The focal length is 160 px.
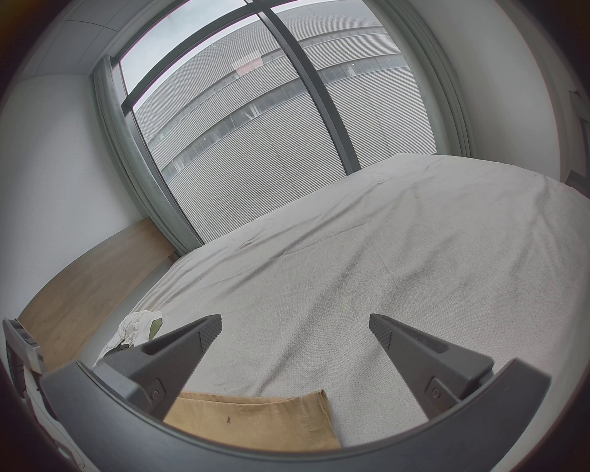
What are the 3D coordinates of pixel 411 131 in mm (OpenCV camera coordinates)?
(824, -743, 819)

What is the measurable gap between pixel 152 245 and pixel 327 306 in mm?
1415

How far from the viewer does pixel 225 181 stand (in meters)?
1.091

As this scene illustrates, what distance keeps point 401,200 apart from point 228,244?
78.5cm

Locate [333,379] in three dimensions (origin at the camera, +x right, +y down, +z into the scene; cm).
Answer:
(4.2, 15.1, 13.0)

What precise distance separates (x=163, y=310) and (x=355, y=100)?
150.8 cm

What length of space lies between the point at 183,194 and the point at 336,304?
1.409 meters

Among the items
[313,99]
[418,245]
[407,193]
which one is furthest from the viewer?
[313,99]

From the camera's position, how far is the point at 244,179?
3.570ft

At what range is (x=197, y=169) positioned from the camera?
1048mm

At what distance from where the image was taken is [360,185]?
634mm

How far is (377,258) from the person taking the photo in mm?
252

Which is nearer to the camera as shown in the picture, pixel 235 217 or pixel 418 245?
pixel 418 245

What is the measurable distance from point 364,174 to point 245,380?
927 mm

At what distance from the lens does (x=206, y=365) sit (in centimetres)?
20.8

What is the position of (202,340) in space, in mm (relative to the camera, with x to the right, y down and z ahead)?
(-49, 55, 68)

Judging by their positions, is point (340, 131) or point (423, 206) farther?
point (340, 131)

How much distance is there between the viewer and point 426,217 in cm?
26.7

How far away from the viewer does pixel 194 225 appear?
1.238 metres

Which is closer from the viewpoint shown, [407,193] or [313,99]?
[407,193]

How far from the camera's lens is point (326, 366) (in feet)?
0.484

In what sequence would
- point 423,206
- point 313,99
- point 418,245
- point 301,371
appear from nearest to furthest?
point 301,371, point 418,245, point 423,206, point 313,99

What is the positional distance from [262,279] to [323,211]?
334 mm
